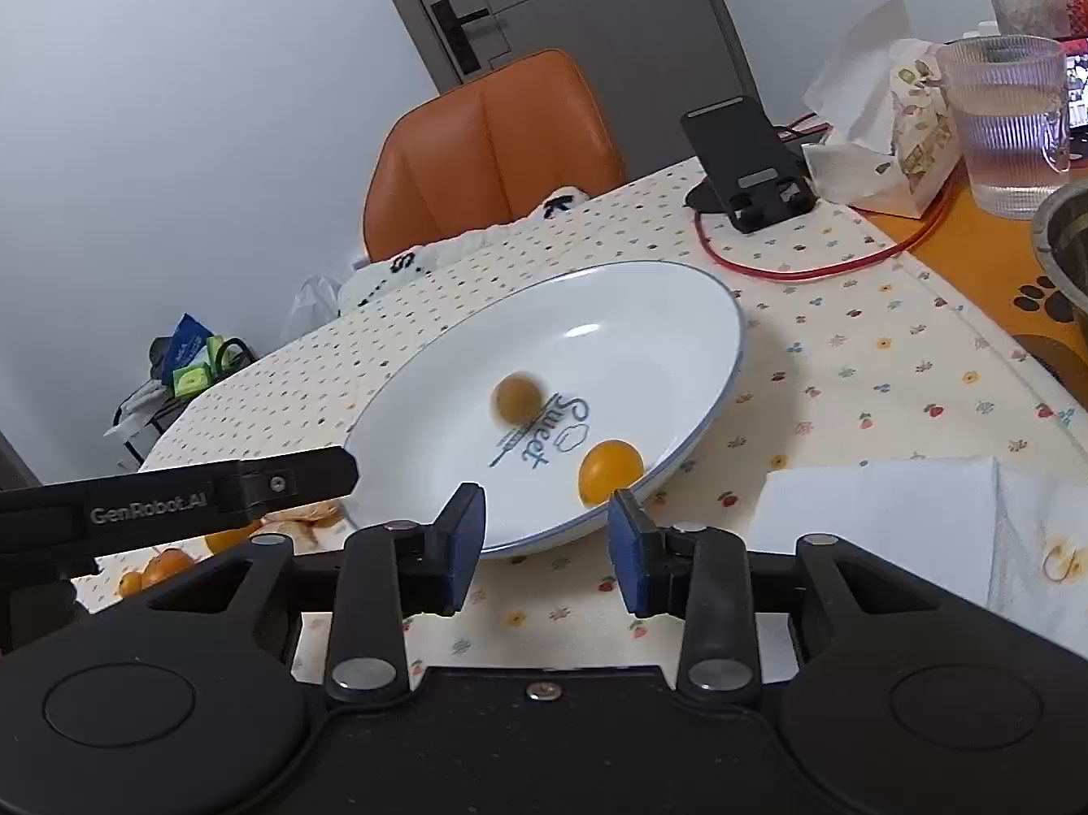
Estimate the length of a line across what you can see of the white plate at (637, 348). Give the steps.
True size ≈ 19.3 cm
Edges: (360, 525), (734, 301)
Size in the image = √((734 - 360)² + (525 - 301)²) = 436 px
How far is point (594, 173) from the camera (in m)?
0.763
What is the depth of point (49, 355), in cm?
190.6
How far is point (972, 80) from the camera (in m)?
0.260
